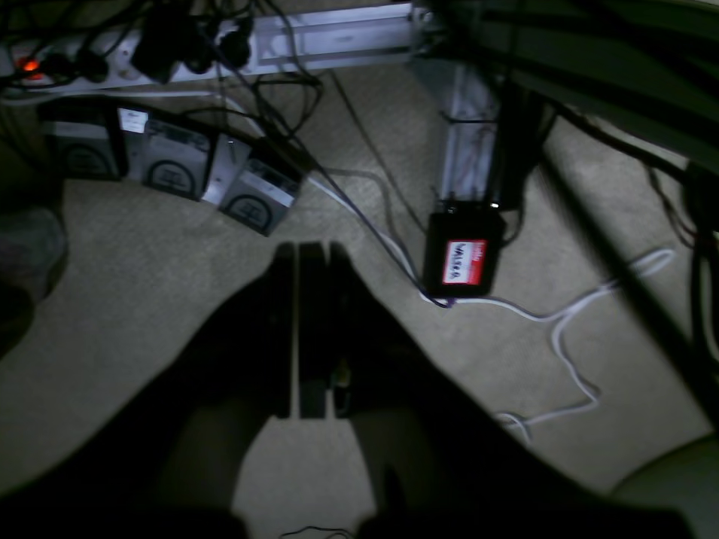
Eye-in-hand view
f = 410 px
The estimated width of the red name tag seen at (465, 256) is 0.058 m.
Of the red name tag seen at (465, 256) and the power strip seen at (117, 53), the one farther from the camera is the red name tag.
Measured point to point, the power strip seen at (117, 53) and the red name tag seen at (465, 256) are 0.509 m apart.
